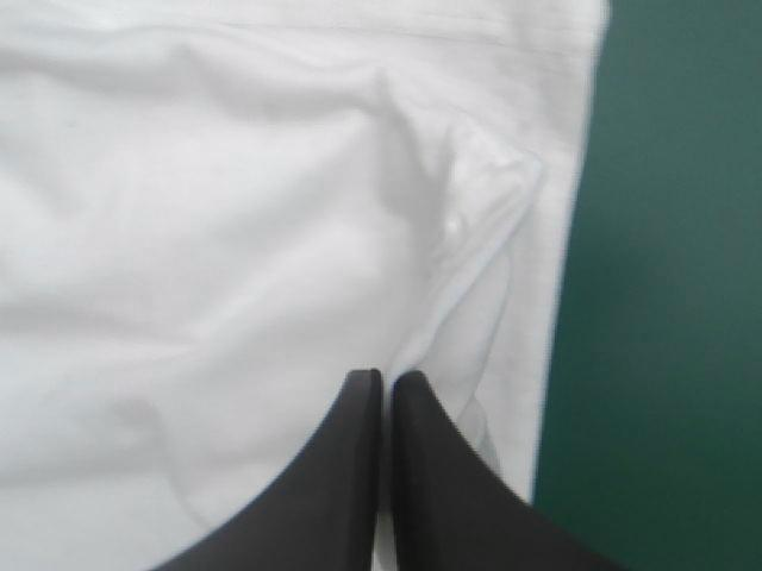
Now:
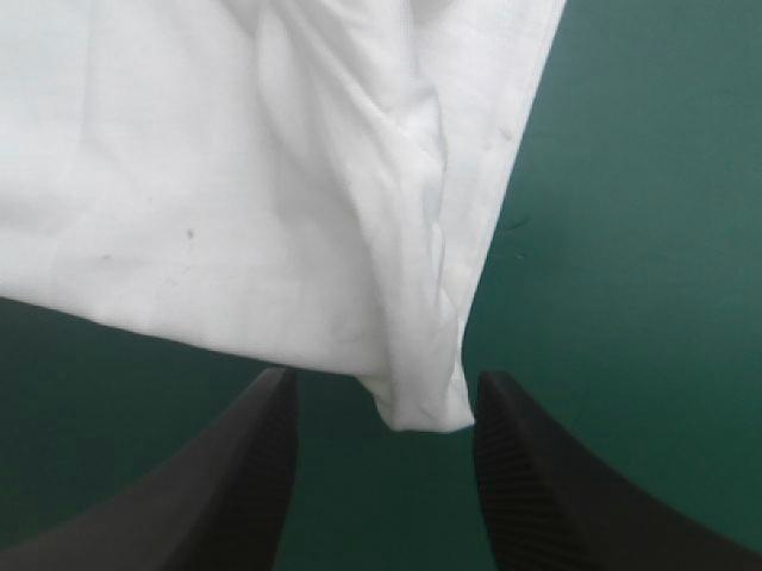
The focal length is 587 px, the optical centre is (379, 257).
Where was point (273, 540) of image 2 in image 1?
on the gripper
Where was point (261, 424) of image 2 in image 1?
on the gripper
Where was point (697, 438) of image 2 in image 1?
out of view
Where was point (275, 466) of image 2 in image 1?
on the gripper
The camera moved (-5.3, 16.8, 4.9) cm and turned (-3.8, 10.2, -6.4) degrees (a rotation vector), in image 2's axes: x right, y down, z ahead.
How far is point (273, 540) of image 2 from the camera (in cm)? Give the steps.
Same point in image 1: it moves with the camera, so can't triangulate
Estimated depth ≈ 10.4 cm
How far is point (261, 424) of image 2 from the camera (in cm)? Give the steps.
Same point in image 1: it moves with the camera, so can't triangulate
Estimated depth ≈ 9.4 cm
